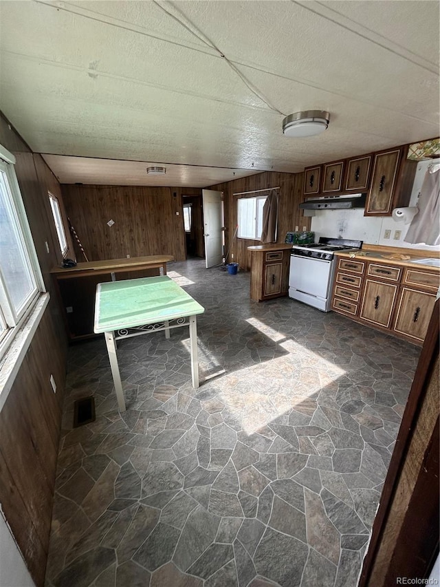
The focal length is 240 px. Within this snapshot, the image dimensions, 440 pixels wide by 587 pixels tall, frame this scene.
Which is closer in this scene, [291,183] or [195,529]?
[195,529]

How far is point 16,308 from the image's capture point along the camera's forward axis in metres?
1.59

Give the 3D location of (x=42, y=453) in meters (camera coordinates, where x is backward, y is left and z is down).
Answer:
(-1.37, 1.03, 0.92)

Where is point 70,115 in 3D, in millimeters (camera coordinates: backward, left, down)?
(-1920, 1209, -1440)

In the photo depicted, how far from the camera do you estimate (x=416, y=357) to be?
262cm

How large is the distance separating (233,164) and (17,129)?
2.77 metres

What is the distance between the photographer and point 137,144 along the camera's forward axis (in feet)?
8.94

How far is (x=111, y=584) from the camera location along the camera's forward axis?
1.07m

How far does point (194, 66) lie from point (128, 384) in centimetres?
249

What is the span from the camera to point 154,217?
7.22 metres

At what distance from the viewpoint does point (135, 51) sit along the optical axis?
1175mm

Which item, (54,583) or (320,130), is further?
(320,130)

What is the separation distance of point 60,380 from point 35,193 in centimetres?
197

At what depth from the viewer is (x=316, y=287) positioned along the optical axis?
3.90 meters

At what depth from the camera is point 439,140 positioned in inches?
102

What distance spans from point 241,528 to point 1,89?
292 centimetres

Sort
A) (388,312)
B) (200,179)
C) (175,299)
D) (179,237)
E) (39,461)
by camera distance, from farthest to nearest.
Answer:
(179,237), (200,179), (388,312), (175,299), (39,461)

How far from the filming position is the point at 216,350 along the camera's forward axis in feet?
9.42

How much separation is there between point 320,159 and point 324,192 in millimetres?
509

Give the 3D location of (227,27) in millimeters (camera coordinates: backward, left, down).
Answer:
(-1033, -34, -1158)

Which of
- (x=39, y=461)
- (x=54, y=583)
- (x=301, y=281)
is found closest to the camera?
(x=54, y=583)

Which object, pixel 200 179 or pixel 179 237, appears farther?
pixel 179 237

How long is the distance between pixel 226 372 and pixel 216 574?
145cm
